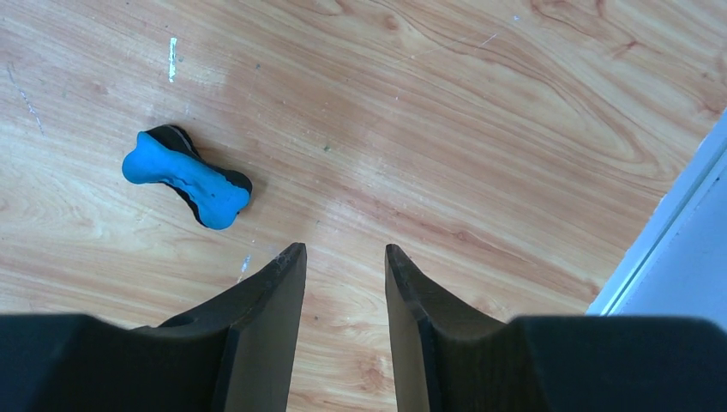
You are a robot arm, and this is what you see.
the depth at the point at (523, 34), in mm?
around 243 mm

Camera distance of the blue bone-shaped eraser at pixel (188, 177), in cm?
around 22.4 cm

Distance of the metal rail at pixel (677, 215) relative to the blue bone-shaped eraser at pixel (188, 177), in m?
around 0.401 m

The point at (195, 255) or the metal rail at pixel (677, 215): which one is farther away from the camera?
the metal rail at pixel (677, 215)

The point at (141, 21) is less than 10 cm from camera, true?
nope

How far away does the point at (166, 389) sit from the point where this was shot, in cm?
around 4.6 cm

